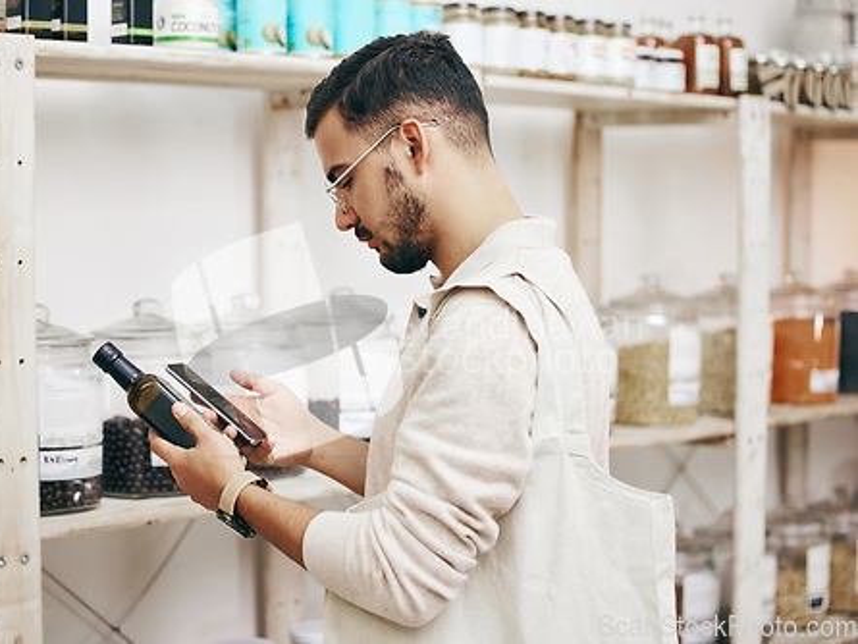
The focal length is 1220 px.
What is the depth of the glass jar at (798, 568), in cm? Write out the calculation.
Endpoints: (796, 520), (800, 628)
Actual size ~ 23.8 cm
Apparent size = sqrt((800 - 796)**2 + (628 - 520)**2) = 108 px
Distance from the camera = focal length * actual size / apparent size = 1220 * 23.8 / 108 = 268.9 cm
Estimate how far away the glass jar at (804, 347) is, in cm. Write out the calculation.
Endpoints: (792, 274), (792, 404)
Actual size ~ 28.7 cm
Apparent size = 404 - 274 = 130 px
Distance from the camera = focal length * actual size / apparent size = 1220 * 28.7 / 130 = 269.3 cm
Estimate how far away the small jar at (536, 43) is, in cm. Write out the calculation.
Endpoints: (535, 10), (533, 75)
Actual size ~ 11.0 cm
Apparent size = sqrt((535 - 533)**2 + (75 - 10)**2) = 65 px
Distance from the camera = focal length * actual size / apparent size = 1220 * 11.0 / 65 = 206.5 cm
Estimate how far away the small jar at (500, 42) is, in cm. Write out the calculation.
Endpoints: (500, 7), (502, 69)
Actual size ~ 10.6 cm
Apparent size = sqrt((502 - 500)**2 + (69 - 7)**2) = 62 px
Distance from the camera = focal length * actual size / apparent size = 1220 * 10.6 / 62 = 208.6 cm
